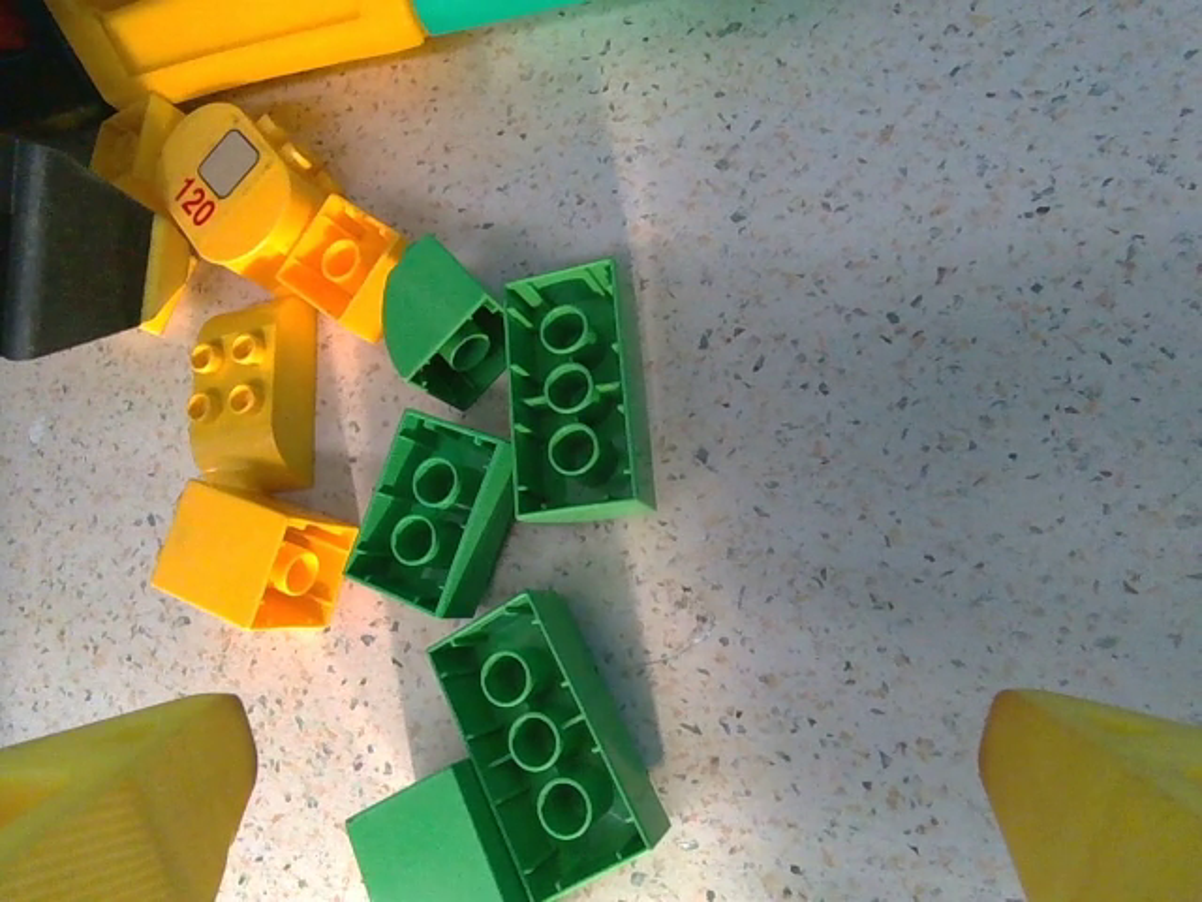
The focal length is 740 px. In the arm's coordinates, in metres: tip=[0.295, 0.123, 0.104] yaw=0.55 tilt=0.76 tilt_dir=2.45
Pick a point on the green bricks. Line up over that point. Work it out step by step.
Green bricks: at (579, 386)
Going straight down, the gripper lands at: (729, 688)
Offset right in the picture ~ -0.034 m
Offset up in the picture ~ 0.077 m
Picture right, in the arm's axes = (cos(yaw), sin(yaw)) = (cos(0.55), sin(0.55)) = (0.853, 0.523)
Picture up, in the arm's axes = (-sin(yaw), cos(yaw)) = (-0.523, 0.853)
Move = offset right * picture right + offset up * picture up = -0.034 * (0.853, 0.523) + 0.077 * (-0.523, 0.853) = (-0.069, 0.048) m
Target = tip + move = (0.295, 0.123) + (-0.069, 0.048) = (0.226, 0.171) m
Length of the move = sqrt((-0.069)**2 + 0.048**2) = 0.084 m
Lined up before the move (within 0.02 m)? 0.084 >= 0.02, so no
